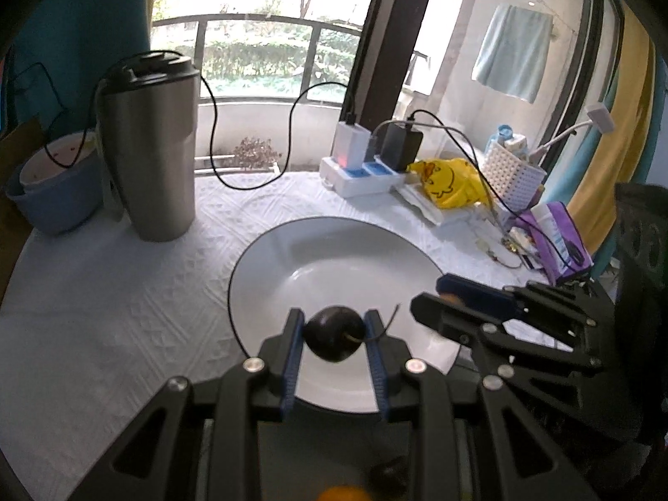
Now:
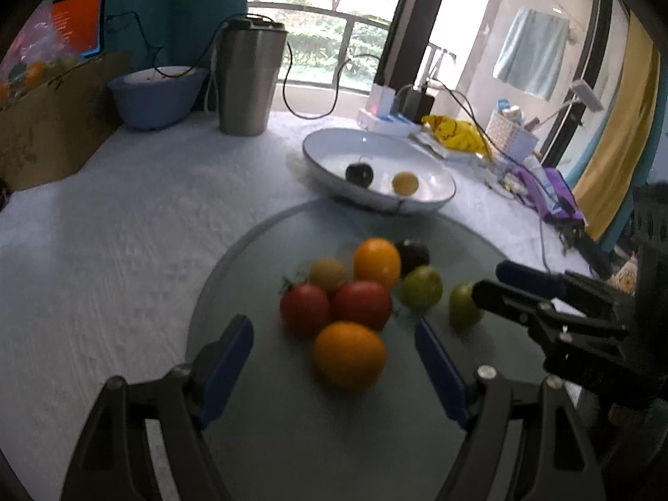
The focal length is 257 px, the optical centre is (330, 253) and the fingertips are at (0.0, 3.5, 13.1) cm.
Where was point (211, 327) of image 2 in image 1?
out of view
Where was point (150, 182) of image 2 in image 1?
[60, 350]
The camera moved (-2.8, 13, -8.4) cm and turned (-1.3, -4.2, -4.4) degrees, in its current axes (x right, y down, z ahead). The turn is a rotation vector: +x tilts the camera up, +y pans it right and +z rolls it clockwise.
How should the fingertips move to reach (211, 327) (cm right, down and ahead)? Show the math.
Match in image 1: out of view, so can't triangulate
Estimated depth ≈ 13.2 cm
Right of the camera ≈ -6.8 cm
Down from the camera ≈ 4.2 cm
From the fingertips = (right, down, depth) − fingertips = (-6.8, 4.2, 13.2) − (0.0, 3.5, 13.1) = (-6.8, 0.7, 0.1) cm
Would the fingertips close on that exact spot? no
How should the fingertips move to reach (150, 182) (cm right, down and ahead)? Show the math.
Match in image 1: (60, 350)
Lens distortion: too large to triangulate
Estimated depth ≈ 20.4 cm
Right of the camera ≈ -18.0 cm
Down from the camera ≈ -7.1 cm
From the fingertips = (right, down, depth) − fingertips = (-18.0, -7.1, 20.4) − (0.0, 3.5, 13.1) = (-18.0, -10.6, 7.3) cm
Would the fingertips close on that exact spot? no
